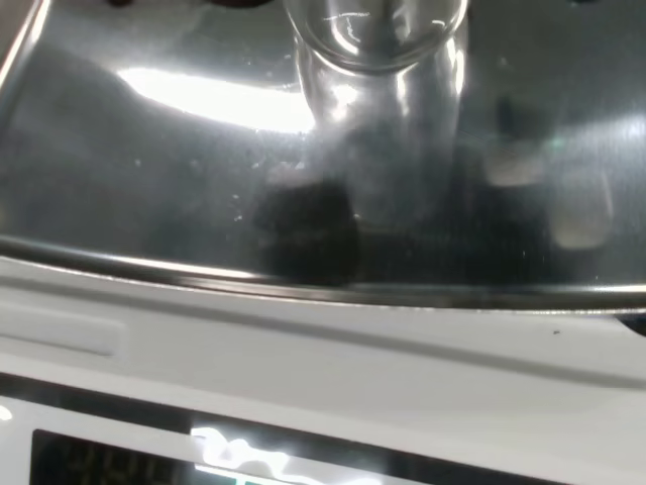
Depth estimate for the shiny pan @ (151,173), please. I need it in meters.

0.156

Find the distance between the surface at (221,151) and the camera. I need it in meters.

0.158

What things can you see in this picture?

I can see a shiny round metal object with a cylindrical part on top, and a white surface with a black stripe and a dark display panel.

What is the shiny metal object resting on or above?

It appears to be on or above a white surface, which looks like part of an appliance with a dark display.

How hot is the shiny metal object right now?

I can't tell its temperature from a photo.

